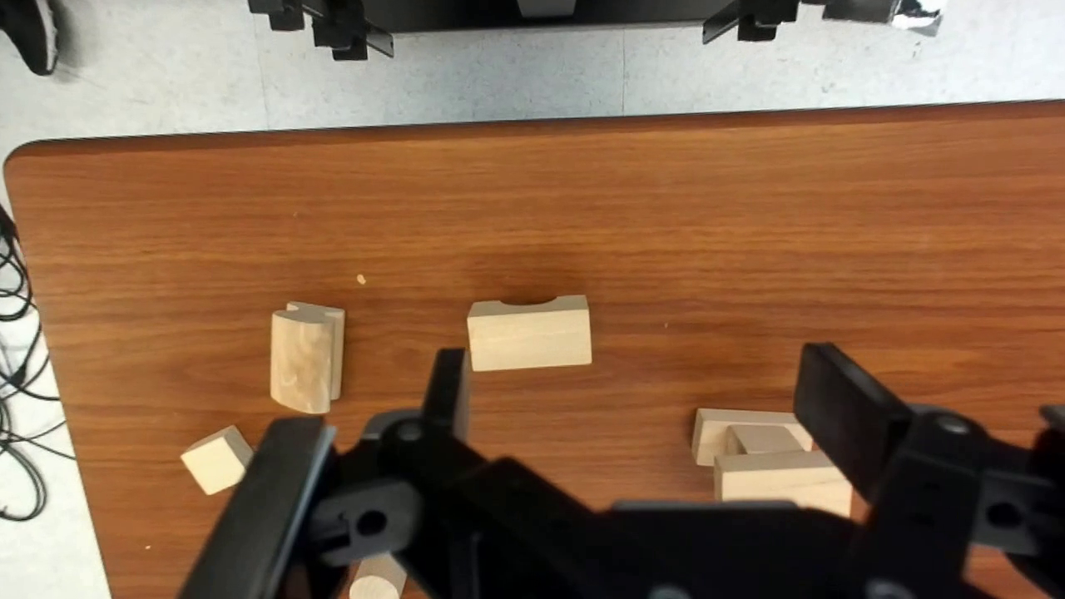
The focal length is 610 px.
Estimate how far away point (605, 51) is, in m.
1.001
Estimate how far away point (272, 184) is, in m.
0.323
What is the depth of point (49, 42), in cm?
104.6
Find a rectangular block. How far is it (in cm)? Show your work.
Location: (522, 335)
Opposite edges: (469, 337), (589, 329)
Apparent size = √((589 - 469)² + (337 - 329)²) = 120 px
Physical size ≈ 6.0 cm
Distance from the camera = focal length · physical size / apparent size = 610 · 6.0 / 120 = 30.5 cm
